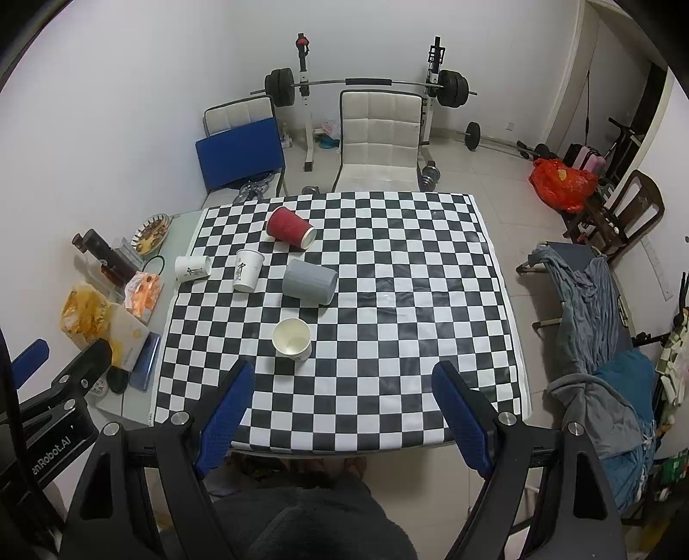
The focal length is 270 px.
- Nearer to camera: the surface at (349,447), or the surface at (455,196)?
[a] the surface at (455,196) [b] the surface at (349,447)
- b
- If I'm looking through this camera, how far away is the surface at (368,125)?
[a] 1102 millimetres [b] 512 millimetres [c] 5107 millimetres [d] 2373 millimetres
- a
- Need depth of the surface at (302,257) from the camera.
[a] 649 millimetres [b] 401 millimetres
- a
